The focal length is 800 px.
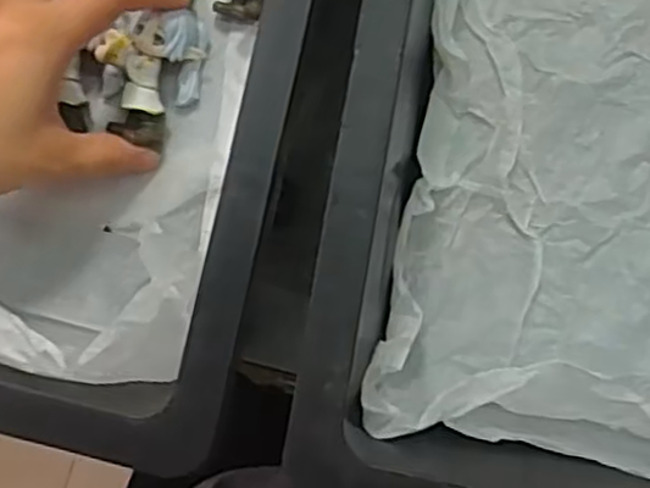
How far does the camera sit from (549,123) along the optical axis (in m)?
0.330

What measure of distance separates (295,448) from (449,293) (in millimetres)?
106

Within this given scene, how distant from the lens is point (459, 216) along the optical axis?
333 millimetres

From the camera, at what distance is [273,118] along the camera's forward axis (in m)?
0.264

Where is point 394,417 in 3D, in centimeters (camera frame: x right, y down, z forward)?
(2.5, 6.0, 28.7)

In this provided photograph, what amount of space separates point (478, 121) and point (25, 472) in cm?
105.7

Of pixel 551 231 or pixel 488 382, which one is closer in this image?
pixel 488 382

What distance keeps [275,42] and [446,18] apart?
0.086 meters

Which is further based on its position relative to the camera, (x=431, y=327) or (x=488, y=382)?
(x=431, y=327)

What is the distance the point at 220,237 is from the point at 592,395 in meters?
0.142

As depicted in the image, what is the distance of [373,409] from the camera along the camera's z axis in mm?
288

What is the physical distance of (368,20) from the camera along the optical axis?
25.8 centimetres

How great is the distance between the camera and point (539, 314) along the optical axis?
32.7 centimetres

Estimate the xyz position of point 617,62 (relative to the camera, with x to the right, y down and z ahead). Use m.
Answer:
(0.123, -0.076, 0.324)

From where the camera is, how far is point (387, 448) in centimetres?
28.1

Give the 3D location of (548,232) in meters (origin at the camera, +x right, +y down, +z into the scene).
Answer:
(0.093, -0.005, 0.328)

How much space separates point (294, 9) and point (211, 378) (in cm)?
12.5

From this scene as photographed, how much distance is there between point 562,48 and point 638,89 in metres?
0.035

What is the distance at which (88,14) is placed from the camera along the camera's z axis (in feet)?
0.986

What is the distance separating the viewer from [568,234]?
1.072 ft
